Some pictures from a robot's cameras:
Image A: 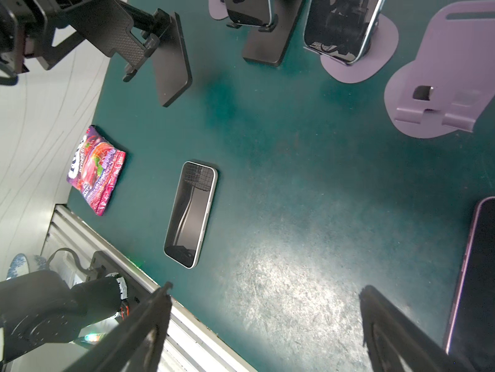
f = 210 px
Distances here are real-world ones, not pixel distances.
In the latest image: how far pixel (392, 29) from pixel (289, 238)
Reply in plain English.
approx 25.9cm
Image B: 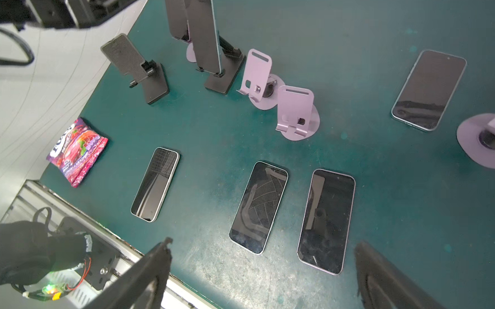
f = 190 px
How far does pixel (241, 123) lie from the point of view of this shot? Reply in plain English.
Depth: 42.2cm.
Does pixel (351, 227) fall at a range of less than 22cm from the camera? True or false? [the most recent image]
False
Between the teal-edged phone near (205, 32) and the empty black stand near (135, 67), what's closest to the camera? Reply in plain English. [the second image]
That's the teal-edged phone.
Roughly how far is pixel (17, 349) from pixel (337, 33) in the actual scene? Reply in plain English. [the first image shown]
Around 47.6cm.
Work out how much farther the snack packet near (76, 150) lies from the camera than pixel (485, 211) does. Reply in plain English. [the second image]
Around 27.8cm, I think.
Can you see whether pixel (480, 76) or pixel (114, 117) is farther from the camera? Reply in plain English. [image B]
The more distant is pixel (114, 117).
